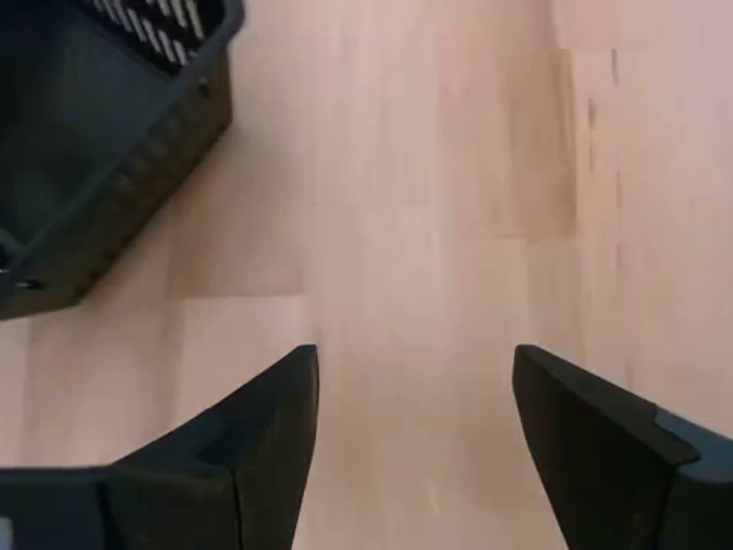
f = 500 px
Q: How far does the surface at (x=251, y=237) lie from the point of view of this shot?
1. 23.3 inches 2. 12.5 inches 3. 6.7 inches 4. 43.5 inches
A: 3. 6.7 inches
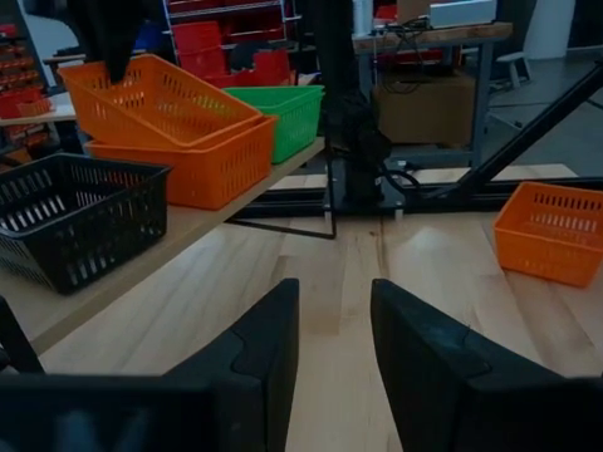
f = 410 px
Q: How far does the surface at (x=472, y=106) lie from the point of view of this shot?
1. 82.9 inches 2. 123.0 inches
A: 1. 82.9 inches
